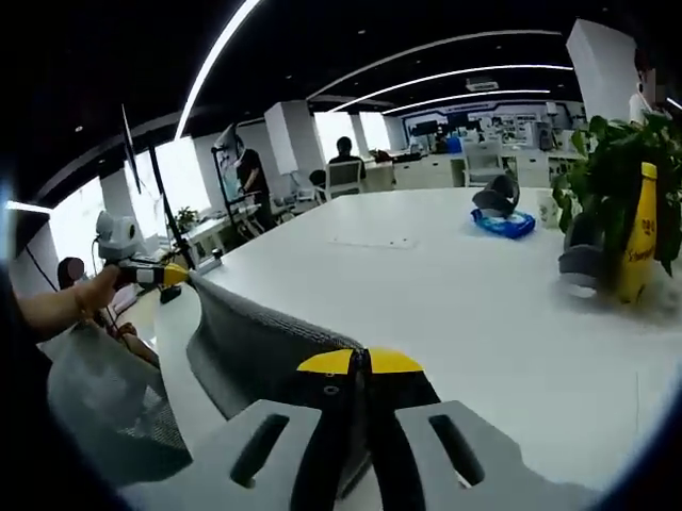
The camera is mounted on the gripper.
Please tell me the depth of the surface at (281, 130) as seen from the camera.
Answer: Roughly 3.97 m.
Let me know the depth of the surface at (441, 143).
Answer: Roughly 3.16 m.
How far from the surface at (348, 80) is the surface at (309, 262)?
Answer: Roughly 4.92 m.
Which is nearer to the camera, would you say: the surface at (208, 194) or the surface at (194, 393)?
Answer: The surface at (194, 393).
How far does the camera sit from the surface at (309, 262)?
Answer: Roughly 0.57 m.
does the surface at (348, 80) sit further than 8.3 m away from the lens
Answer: No.
